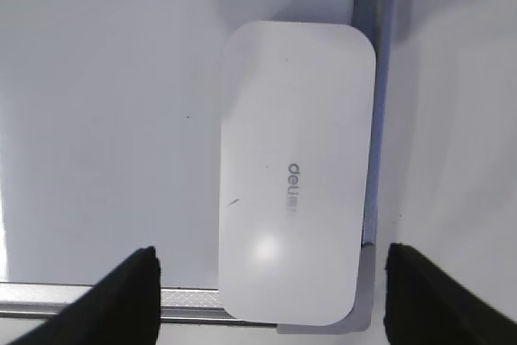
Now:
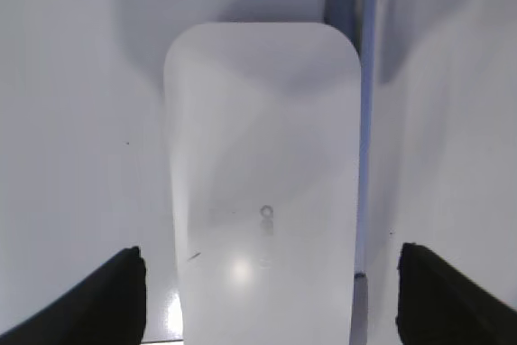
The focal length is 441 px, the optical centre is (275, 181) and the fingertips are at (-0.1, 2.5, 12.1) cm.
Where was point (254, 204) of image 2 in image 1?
[284, 160]
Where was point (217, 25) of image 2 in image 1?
[267, 24]
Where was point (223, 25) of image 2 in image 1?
[271, 24]
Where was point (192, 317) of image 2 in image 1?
[229, 254]
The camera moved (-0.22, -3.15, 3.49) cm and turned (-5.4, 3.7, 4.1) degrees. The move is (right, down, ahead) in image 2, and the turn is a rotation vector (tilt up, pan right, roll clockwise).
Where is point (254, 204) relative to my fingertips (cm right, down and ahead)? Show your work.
Same point in image 1: (284, 160)
Lens distortion: small
Corrected for the turn = (284, 160) rotated by (5.4, -3.7, -4.1) degrees = (252, 118)
Disparity in y = 118 - 204 = -86 px
Pixels from centre = 118 - 181 = -63 px
Depth = (focal length * move down - pixels from centre * move ahead) / disparity = (441 * (-3.15) - (-63) * 3.49) / (-86) = (-1389.15 - (-219.87)) / (-86) = -1169.28 / (-86) = 13.6 cm
Right of the camera = (x - centre x) * depth / focal length = (254 - 275) * 13.6 / 441 = -0.6 cm
Down from the camera = (y - centre y) * depth / focal length = (204 - 181) * 13.6 / 441 = 0.7 cm
Offset = (right, down, depth) - fingertips = (-0.6, 0.7, 13.6) - (-0.1, 2.5, 12.1) = (-0.5, -1.8, 1.5) cm
Would closing now pinch that exact spot? no
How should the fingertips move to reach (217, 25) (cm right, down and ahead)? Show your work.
Same point in image 1: (267, 24)
Lens distortion: small
Corrected for the turn = (267, 24) rotated by (5.4, -3.7, -4.1) degrees = (224, -23)
Disparity in y = -23 - 25 = -48 px
Pixels from centre = -23 - 181 = -204 px
Depth = (focal length * move down - pixels from centre * move ahead) / disparity = (441 * (-3.15) - (-204) * 3.49) / (-48) = (-1389.15 - (-711.96)) / (-48) = -677.19 / (-48) = 14.1 cm
Right of the camera = (x - centre x) * depth / focal length = (217 - 275) * 14.1 / 441 = -1.9 cm
Down from the camera = (y - centre y) * depth / focal length = (25 - 181) * 14.1 / 441 = -5.0 cm
Offset = (right, down, depth) - fingertips = (-1.9, -5.0, 14.1) - (-0.1, 2.5, 12.1) = (-1.8, -7.5, 2.0) cm
Would closing now pinch that exact spot? no
